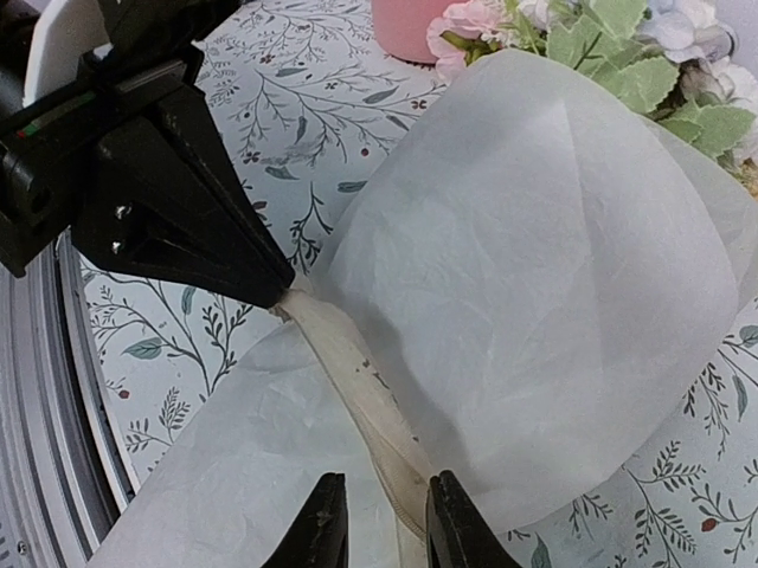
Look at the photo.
Suppose you stand behind the camera facing the same way. Which shoulder, right or left, is the paper seen at 533,269 farther from?
left
Before grasping, the arm should get the paper seen at 533,269 into the image centre. Should the camera yaw right or left?
right
